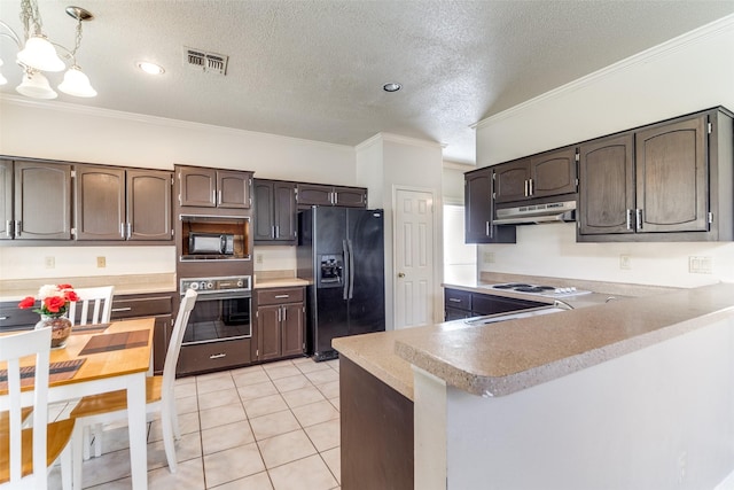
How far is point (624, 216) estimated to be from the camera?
7.71 feet

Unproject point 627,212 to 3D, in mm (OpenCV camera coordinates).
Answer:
(1823, -224, 2328)

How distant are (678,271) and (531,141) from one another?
164 centimetres

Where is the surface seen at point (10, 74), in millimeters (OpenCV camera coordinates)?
(-2866, -1375, 2682)

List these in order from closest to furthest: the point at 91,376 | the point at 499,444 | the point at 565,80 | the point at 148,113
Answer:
the point at 499,444 → the point at 91,376 → the point at 565,80 → the point at 148,113

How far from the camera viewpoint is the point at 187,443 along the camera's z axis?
219cm

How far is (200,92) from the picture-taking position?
304cm

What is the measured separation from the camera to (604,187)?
245 cm

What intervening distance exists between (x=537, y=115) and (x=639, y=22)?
115cm

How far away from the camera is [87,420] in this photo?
1683 mm

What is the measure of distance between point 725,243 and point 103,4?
13.4ft

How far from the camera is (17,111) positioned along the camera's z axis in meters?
3.14

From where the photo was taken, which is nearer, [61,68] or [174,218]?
[61,68]

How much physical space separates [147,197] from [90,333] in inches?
68.0

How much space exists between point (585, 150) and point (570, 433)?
236 centimetres

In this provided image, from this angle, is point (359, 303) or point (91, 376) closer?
point (91, 376)

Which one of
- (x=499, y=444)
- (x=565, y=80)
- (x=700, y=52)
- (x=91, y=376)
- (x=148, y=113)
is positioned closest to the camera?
(x=499, y=444)

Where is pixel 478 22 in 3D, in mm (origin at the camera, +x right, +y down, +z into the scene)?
(711, -1414, 2117)

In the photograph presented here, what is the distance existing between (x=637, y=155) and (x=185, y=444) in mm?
3589

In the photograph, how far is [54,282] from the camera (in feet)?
10.5

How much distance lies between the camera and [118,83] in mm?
2852

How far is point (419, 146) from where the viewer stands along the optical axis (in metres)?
4.55

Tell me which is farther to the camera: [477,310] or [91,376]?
[477,310]
